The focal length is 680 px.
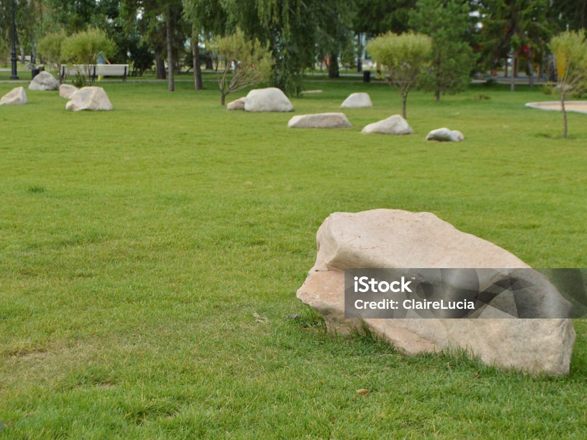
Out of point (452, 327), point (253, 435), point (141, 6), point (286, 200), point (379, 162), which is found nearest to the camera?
point (253, 435)

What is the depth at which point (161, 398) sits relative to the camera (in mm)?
3664

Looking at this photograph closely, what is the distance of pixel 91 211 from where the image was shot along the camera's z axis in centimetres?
828

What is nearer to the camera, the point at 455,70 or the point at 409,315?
the point at 409,315

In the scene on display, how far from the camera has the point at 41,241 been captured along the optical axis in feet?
22.7

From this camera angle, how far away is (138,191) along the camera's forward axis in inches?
380

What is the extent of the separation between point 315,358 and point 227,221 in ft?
12.8

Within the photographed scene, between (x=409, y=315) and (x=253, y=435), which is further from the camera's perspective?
(x=409, y=315)

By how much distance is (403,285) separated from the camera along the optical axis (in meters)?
4.36

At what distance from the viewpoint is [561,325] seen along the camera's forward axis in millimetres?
3918

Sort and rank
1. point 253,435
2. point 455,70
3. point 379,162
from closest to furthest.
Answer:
1. point 253,435
2. point 379,162
3. point 455,70

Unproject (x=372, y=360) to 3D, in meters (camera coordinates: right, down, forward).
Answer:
(0.49, 0.88, 4.26)

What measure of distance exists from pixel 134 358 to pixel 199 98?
2518 centimetres

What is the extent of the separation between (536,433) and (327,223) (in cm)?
209

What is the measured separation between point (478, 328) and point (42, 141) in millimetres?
12636

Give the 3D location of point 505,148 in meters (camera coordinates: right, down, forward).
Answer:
(4.67, -1.58, 15.15)

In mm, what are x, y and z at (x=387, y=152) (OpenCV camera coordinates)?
(1949, -1394, 14182)

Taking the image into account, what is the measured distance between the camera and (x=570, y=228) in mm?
8035

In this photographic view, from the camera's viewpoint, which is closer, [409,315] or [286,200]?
[409,315]

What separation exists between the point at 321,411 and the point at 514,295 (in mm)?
1377

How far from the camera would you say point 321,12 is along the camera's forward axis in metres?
28.5

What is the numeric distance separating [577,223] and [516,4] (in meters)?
30.9

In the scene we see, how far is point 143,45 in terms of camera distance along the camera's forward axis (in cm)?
4543
